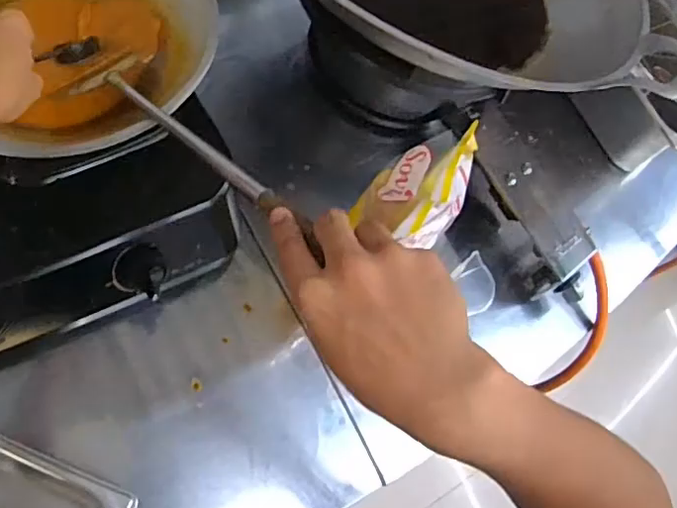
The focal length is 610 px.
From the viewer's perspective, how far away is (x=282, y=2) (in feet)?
2.842

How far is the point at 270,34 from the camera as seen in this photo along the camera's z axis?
34.53 inches

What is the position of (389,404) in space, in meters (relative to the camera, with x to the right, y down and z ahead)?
(0.029, 0.074, 0.302)

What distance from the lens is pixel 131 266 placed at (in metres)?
0.542

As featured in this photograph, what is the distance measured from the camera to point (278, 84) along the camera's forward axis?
892mm

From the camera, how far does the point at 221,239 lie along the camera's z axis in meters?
0.584

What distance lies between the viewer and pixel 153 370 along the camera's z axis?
582mm

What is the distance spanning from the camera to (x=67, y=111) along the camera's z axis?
0.494 meters

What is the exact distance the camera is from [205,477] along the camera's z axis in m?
0.562

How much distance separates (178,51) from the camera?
52.2 centimetres
